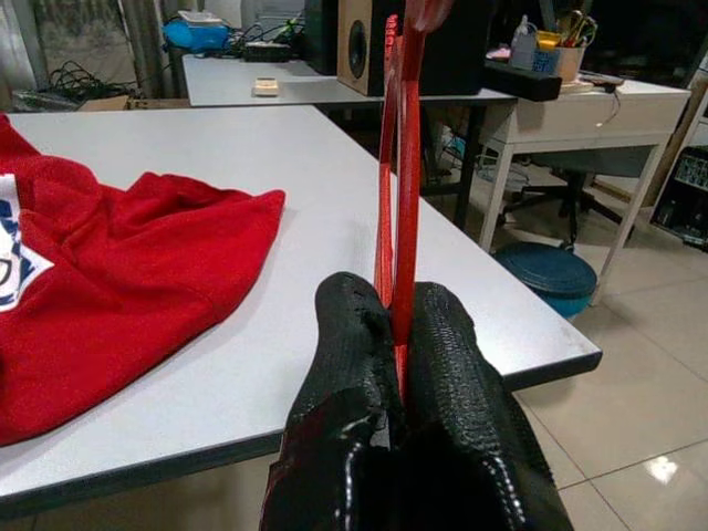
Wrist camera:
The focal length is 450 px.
The surface at (x=321, y=89) sits deeper in the scene than the surface at (x=118, y=209), by 60.9 cm.
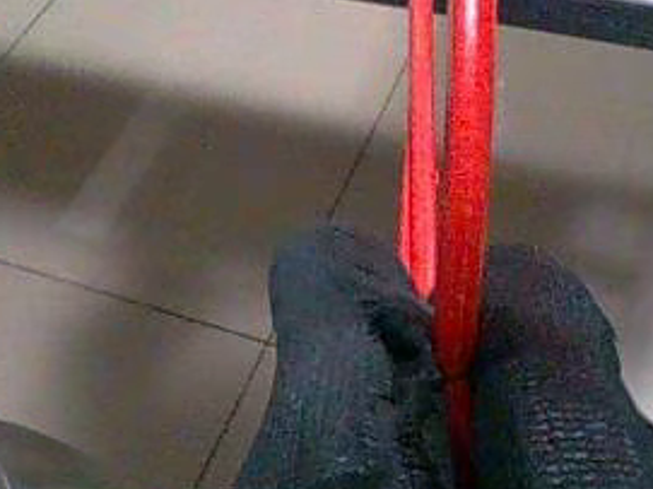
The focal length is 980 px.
The surface at (x=124, y=270) sits deeper in the scene than the surface at (x=567, y=328), by 102.8 cm.
